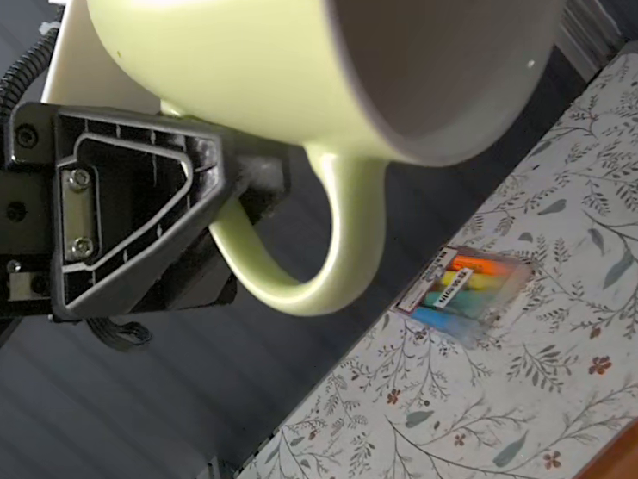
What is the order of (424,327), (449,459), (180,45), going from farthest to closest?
1. (424,327)
2. (449,459)
3. (180,45)

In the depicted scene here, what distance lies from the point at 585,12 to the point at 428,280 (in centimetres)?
39.6

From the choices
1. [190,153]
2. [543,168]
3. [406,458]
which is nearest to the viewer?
[190,153]

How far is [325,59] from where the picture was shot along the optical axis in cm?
9.9

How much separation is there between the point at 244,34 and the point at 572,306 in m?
0.50

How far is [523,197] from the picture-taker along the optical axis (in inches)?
27.93

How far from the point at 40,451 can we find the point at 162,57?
0.78 meters

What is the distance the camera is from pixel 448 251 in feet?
2.35

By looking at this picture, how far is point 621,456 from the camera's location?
0.42m

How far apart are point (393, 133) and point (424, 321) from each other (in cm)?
56.8

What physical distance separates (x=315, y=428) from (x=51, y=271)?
0.56 meters

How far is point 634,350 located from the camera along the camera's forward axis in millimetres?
480

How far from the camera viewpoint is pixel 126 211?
18.0cm

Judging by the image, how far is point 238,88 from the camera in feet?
0.39

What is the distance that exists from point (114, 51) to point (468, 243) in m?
0.63

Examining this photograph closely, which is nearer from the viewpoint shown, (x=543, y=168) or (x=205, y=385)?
(x=543, y=168)

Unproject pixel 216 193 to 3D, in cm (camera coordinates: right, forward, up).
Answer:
(-2.7, 14.1, 1.1)

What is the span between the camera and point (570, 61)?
2.759 feet

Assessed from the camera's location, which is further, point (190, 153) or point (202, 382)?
point (202, 382)

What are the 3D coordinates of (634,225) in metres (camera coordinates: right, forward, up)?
(0.266, 0.566, 0.013)

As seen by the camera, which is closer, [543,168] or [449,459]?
[449,459]

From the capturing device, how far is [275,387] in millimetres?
828

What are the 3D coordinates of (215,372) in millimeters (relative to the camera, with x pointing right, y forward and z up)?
(-151, 800, -173)
